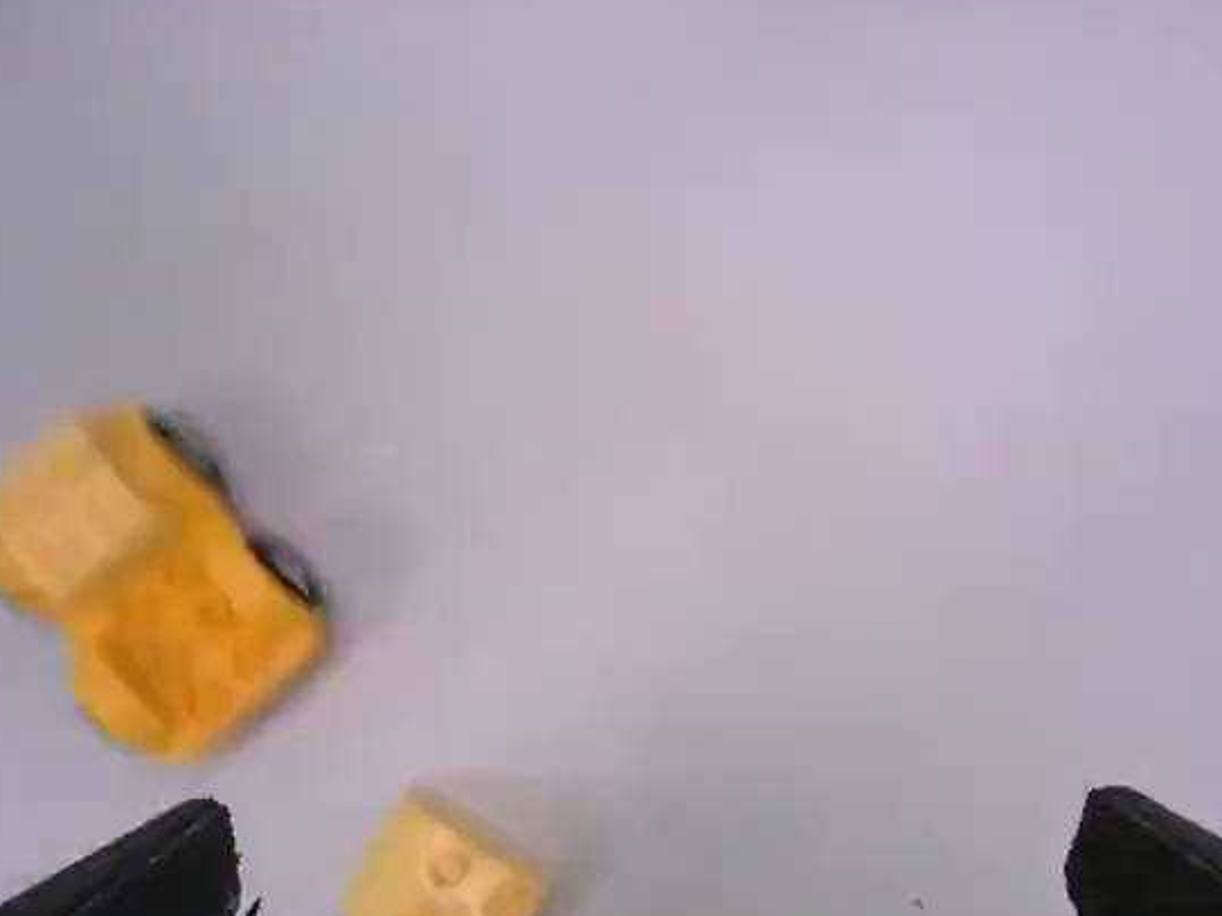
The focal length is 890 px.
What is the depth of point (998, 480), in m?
0.26
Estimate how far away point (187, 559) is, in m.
0.23
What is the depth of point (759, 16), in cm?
29.9
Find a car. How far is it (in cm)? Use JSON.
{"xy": [181, 615], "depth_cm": 23.0}
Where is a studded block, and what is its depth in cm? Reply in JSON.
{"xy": [444, 892], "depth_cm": 21.7}
